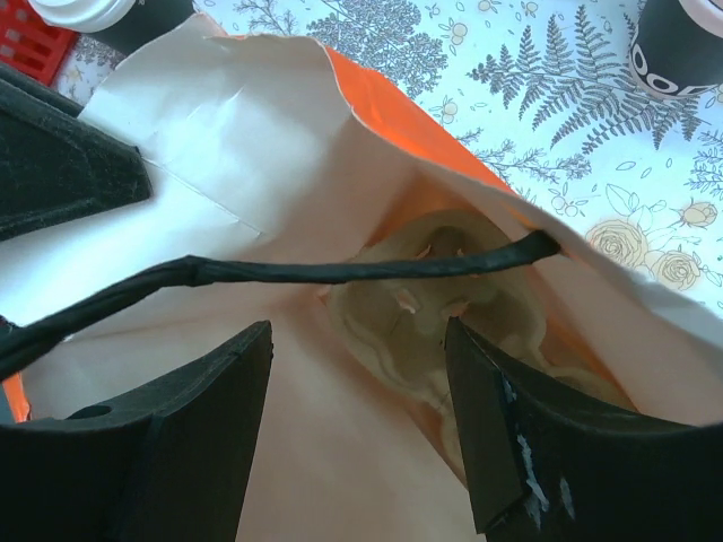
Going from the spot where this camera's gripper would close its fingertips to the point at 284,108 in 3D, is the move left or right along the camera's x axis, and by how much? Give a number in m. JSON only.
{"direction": "left", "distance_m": 0.019}

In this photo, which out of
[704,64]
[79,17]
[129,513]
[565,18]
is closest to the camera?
[129,513]

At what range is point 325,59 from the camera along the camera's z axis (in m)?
0.108

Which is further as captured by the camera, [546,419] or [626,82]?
[626,82]

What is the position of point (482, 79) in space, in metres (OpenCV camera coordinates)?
(0.089, -0.145, 0.326)

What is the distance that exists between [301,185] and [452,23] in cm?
27.8

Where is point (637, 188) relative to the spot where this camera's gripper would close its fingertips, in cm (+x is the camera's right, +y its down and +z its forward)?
(18.9, -7.9, 15.0)

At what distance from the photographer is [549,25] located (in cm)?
31.5

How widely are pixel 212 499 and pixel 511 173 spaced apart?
0.293m

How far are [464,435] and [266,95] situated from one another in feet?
0.346

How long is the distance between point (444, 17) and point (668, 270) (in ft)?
0.796

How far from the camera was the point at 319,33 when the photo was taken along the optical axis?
0.359m

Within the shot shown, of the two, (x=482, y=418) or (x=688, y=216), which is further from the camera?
(x=688, y=216)

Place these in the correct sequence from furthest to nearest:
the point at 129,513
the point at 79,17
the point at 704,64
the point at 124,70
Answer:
the point at 79,17 → the point at 704,64 → the point at 124,70 → the point at 129,513

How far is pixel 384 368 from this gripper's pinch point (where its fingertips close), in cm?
2.6

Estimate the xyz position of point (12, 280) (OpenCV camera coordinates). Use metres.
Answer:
(-0.088, 0.001, 0.110)

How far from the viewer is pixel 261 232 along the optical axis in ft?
0.417

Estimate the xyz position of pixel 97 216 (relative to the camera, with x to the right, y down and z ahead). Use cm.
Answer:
(-6.8, -1.5, 11.2)

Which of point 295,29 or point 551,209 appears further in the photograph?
point 295,29

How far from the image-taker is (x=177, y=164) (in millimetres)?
115

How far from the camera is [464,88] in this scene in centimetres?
32.9

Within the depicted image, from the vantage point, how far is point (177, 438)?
0.247ft

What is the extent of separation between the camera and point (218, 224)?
0.122 m

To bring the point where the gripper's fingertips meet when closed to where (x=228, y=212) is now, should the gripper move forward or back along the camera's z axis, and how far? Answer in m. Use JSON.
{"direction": "back", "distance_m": 0.027}

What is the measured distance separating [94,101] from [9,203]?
1.18 inches

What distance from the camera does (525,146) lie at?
31.7cm

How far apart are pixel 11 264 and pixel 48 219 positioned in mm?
18
